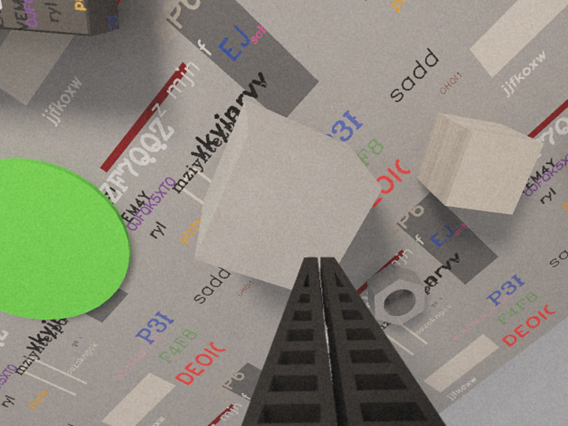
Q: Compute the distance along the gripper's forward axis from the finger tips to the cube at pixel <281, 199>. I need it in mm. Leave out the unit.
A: 41
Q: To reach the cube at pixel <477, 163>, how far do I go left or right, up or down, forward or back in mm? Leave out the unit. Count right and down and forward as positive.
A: (82, -4, 74)
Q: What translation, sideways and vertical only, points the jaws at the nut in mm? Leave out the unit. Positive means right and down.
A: (64, 106)
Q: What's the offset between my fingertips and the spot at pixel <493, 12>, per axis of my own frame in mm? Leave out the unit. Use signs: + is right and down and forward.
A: (93, -67, 119)
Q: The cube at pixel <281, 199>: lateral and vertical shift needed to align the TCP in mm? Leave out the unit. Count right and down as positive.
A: (-13, -3)
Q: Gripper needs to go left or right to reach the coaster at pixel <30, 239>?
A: left
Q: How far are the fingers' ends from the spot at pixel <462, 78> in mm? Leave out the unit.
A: 147
